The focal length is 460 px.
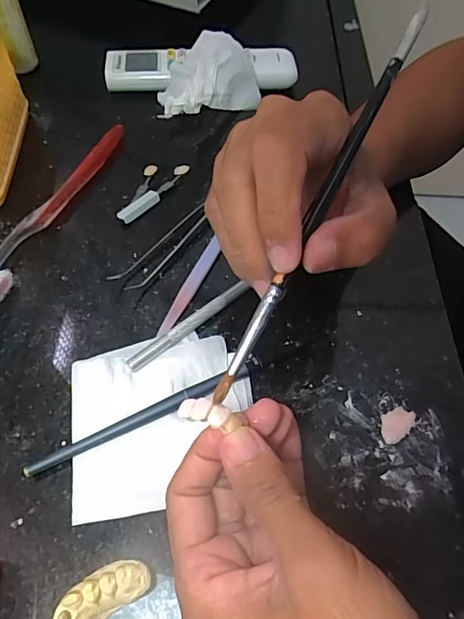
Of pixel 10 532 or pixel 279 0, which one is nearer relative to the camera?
pixel 10 532

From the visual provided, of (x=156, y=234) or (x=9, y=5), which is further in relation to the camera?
(x=9, y=5)

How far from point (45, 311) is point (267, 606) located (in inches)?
8.11

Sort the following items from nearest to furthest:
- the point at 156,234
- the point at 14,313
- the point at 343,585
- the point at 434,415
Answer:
the point at 343,585
the point at 434,415
the point at 14,313
the point at 156,234

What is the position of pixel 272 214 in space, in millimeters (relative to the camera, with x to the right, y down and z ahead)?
(15, -35, 167)

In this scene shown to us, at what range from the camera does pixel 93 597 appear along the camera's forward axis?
0.18m

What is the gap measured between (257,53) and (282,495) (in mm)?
417

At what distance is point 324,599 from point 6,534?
15.6cm

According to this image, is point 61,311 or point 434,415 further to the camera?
point 61,311

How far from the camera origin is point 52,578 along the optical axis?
208mm

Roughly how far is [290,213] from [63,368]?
0.541 ft

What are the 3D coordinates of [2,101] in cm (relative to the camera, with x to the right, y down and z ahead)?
(-16.2, -14.7, 33.6)

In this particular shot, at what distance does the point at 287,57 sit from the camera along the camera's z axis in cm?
44.3

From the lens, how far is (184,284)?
29.1 centimetres

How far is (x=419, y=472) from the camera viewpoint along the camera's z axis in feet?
0.76

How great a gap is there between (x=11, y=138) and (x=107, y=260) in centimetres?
12.9

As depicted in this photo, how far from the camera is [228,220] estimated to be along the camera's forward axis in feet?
0.59

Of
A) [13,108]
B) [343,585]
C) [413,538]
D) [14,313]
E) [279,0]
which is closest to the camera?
[343,585]

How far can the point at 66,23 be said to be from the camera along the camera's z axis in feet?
1.77

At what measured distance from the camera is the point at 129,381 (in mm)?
257

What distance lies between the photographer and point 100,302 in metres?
0.29

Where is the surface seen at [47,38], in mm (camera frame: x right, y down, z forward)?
(-212, -313, 546)
